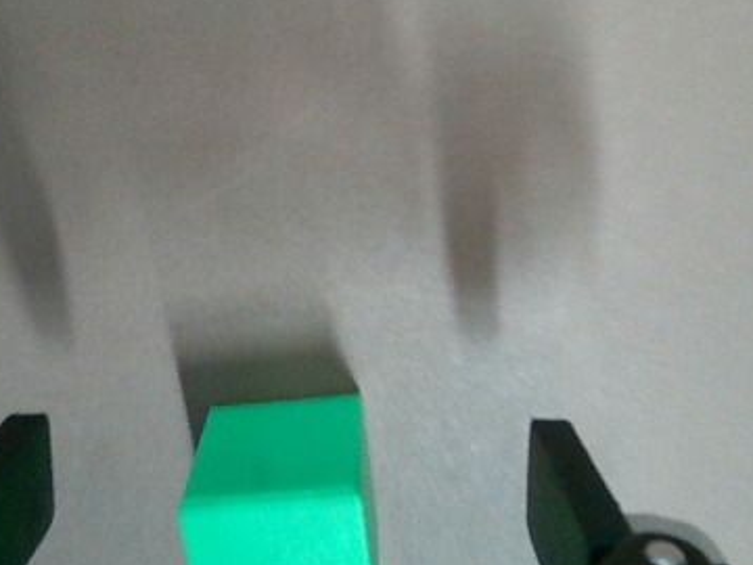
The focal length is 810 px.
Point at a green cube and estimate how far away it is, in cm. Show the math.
Location: (279, 522)
Opposite edges: (182, 540), (370, 523)
Span in pixels = sqrt((370 - 182)**2 + (540 - 523)**2) = 189 px
Real span ~ 3.3 cm
Depth = focal length * real span / span in pixels = 810 * 3.3 / 189 = 14.1 cm
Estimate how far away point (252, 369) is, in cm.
17.7
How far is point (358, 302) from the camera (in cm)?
17.2
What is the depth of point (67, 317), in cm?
17.7
